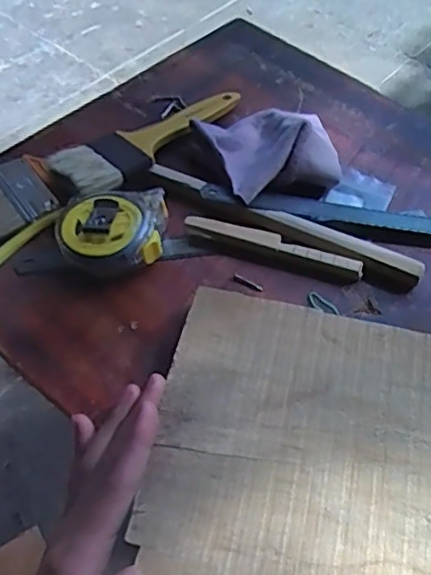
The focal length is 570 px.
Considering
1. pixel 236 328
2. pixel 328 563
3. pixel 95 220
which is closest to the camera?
pixel 328 563

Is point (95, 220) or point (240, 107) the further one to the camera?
point (240, 107)

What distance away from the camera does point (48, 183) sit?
1.576ft

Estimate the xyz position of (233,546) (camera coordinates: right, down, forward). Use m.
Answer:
(0.010, 0.138, 0.297)

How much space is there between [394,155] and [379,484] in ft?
1.001

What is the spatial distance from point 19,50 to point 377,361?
2097mm

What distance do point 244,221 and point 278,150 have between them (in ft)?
0.206

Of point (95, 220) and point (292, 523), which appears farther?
point (95, 220)

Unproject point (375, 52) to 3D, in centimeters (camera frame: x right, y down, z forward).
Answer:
(56.7, -81.4, 201.9)

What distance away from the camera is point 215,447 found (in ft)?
1.085

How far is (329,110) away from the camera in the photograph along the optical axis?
53.4 cm

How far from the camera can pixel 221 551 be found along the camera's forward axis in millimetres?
297

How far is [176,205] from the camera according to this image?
1.526 ft

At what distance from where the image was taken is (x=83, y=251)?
0.423 meters

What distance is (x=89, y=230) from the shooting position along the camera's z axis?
1.395 feet

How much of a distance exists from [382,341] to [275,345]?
0.231 feet

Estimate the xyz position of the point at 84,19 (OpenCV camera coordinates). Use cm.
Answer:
(-43.7, -93.5, 226.0)

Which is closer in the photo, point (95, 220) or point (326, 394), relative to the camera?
point (326, 394)

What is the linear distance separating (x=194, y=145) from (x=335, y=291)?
183mm

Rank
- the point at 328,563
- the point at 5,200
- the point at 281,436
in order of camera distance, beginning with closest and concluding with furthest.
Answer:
the point at 328,563, the point at 281,436, the point at 5,200

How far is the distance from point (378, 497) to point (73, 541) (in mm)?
165

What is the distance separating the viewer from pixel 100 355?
0.402m

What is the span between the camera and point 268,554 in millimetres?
292
